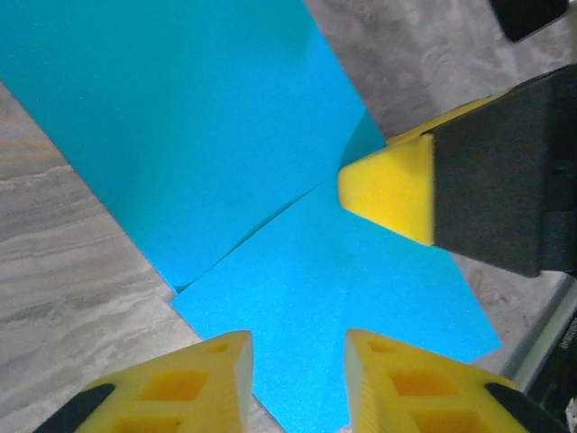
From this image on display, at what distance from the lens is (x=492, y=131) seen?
0.325 ft

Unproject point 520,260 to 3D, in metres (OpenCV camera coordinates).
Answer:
(0.068, 0.013, 0.105)

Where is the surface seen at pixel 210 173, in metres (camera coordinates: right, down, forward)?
(-0.029, -0.015, 0.123)

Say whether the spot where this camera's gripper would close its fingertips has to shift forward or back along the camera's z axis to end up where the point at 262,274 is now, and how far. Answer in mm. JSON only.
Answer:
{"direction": "forward", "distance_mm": 39}

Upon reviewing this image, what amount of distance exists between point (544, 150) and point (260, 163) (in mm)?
87

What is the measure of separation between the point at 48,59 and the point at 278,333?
0.116 meters

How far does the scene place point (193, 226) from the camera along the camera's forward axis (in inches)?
4.81

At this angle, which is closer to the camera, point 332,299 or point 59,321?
point 59,321

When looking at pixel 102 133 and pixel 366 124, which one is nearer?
pixel 102 133

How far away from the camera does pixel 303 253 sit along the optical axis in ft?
0.444

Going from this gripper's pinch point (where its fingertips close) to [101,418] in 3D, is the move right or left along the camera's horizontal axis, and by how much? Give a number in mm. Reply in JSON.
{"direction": "left", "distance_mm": 31}

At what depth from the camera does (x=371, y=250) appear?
142mm

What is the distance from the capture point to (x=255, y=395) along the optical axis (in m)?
0.136

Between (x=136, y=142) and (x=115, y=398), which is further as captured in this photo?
(x=136, y=142)

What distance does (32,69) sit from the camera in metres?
0.098

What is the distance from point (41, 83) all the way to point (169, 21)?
0.043 m

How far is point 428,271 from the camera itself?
147 mm

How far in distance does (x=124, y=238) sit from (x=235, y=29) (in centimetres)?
8.0

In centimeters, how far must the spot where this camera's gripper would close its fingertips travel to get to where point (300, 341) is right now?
4.7

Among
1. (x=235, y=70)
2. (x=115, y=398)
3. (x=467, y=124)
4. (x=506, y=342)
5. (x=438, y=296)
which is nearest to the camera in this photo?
(x=115, y=398)

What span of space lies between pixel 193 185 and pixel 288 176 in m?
0.034

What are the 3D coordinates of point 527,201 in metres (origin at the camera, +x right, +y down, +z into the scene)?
(0.067, -0.004, 0.100)

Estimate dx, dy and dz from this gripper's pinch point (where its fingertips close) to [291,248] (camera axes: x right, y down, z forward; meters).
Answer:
(-0.002, -0.023, 0.041)

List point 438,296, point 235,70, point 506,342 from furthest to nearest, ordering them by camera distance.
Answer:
point 506,342 → point 438,296 → point 235,70

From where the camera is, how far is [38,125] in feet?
0.327

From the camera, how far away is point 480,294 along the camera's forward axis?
0.240 meters
